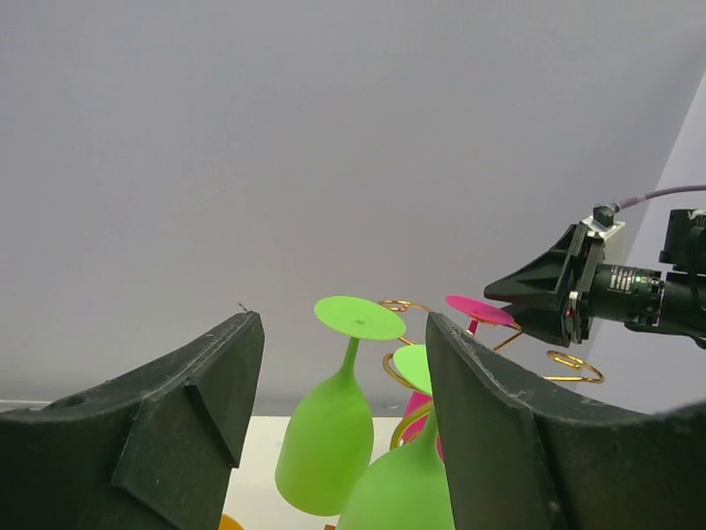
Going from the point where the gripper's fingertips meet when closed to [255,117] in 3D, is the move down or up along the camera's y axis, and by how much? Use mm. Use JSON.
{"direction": "up", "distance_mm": 237}

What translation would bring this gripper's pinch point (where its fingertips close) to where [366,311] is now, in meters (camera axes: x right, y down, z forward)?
(0.012, 0.019, 0.210)

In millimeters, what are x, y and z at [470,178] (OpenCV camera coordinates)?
(203, -164, 777)

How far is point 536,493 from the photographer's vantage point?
0.061 metres

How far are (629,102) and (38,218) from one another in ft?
3.382

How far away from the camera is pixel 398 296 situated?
0.811m

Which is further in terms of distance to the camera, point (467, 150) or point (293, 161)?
point (467, 150)

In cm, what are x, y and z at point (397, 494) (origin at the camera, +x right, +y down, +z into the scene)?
(2.5, 14.2, 27.1)

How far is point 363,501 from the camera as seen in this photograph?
287 mm

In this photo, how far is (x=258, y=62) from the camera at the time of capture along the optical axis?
23.76 inches

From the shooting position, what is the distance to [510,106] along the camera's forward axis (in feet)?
2.475

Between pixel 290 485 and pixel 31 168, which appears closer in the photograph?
pixel 290 485

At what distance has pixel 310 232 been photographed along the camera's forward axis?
0.715 metres

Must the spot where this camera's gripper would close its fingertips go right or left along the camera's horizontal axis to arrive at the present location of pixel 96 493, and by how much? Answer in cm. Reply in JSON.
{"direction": "left", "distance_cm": 3.2}

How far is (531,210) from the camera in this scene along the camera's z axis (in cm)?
84.3

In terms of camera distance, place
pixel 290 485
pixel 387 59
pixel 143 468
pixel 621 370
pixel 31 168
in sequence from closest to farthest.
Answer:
1. pixel 143 468
2. pixel 290 485
3. pixel 31 168
4. pixel 387 59
5. pixel 621 370

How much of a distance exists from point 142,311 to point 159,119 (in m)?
0.291

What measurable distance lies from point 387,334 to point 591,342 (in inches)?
34.91

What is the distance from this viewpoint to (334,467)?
0.338 meters

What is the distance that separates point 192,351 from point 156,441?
0.107ft

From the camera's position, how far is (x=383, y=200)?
2.416 ft

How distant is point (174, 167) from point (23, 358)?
1.206ft

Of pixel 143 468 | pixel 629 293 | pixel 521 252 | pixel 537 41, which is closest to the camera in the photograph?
pixel 143 468

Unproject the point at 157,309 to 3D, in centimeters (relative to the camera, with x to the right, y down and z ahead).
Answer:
(-31.6, 6.4, 67.8)

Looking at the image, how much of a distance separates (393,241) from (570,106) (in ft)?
1.370

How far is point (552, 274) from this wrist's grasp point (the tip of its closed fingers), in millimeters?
350

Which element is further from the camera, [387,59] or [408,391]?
[408,391]
